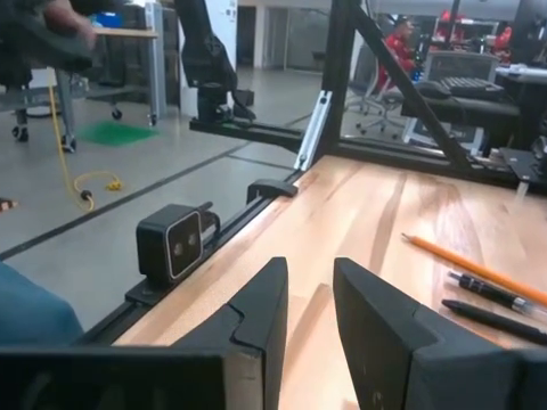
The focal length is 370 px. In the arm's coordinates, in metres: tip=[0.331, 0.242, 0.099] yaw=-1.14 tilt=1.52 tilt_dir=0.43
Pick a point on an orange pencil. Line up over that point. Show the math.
Orange pencil: at (531, 294)
Going straight down, the gripper lands: below the image
Error right in the image ≈ 0.220 m
Error up in the image ≈ 0.164 m
Image right, in the arm's axes = (cos(yaw), sin(yaw)) = (cos(-1.14), sin(-1.14)) = (0.418, -0.909)
Image up, in the arm's axes = (-sin(yaw), cos(yaw)) = (0.909, 0.418)
Move = error right · image right + error up · image up = 0.220 · (0.418, -0.909) + 0.164 · (0.909, 0.418) = (0.241, -0.131) m
New position = tip + move = (0.331, 0.242) + (0.241, -0.131) = (0.572, 0.111) m
Length of the move = √(0.241² + (-0.131)²) = 0.274 m
Lined up to begin with (within 0.02 m)? 0.274 ≥ 0.02, so no
